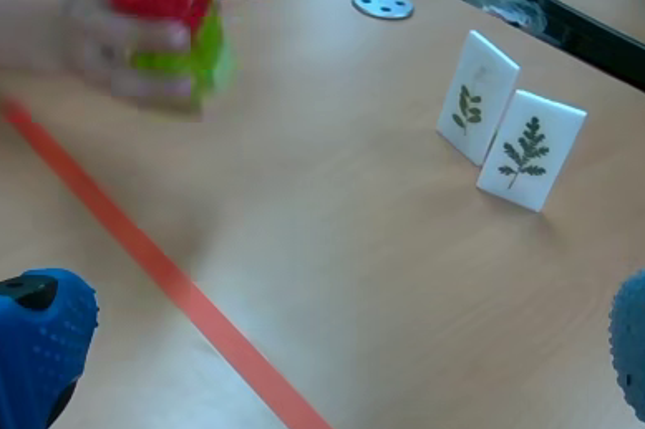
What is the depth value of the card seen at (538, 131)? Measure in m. Approx. 0.501 m.
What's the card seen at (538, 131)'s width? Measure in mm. Approx. 55 mm.
